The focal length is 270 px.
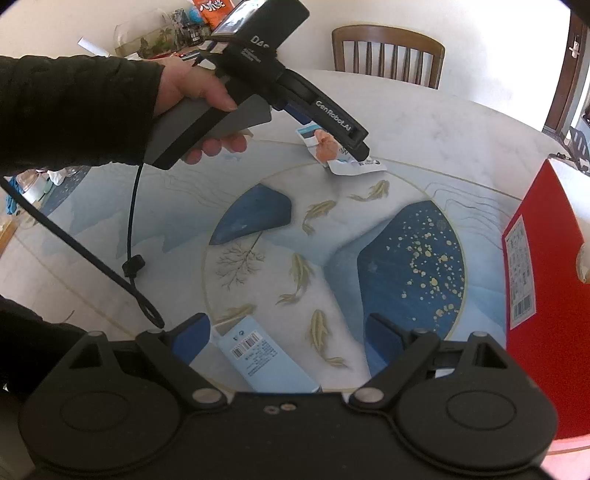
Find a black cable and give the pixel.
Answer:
[129,236]

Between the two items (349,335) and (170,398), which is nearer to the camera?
(170,398)

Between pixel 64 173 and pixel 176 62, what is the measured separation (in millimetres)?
440

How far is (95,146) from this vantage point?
18.2cm

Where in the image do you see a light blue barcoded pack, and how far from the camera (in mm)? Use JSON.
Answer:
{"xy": [257, 360], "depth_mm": 163}

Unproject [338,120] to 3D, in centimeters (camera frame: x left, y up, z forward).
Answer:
(-4.2, 11.1, 20.9)

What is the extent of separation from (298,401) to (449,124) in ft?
1.494

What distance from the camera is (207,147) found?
0.228 metres

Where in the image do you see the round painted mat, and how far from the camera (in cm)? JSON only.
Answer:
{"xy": [332, 236], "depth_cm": 25.2}

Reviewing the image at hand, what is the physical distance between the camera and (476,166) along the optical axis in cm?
28.9

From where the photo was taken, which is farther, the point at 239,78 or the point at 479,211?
the point at 479,211

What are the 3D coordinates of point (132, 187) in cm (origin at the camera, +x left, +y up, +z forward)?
(22.6, 9.4, 34.3)

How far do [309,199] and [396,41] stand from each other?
98.8 centimetres

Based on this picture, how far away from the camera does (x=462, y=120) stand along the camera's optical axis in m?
0.355

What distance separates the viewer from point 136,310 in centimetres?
22.9

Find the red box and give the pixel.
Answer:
(545, 294)

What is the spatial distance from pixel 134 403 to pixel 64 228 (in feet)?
1.400

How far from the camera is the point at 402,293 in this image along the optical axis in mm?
211

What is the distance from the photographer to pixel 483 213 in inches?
9.71

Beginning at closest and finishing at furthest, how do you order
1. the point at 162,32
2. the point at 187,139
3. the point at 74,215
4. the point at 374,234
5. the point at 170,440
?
the point at 170,440 < the point at 187,139 < the point at 374,234 < the point at 74,215 < the point at 162,32

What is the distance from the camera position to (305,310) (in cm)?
21.4
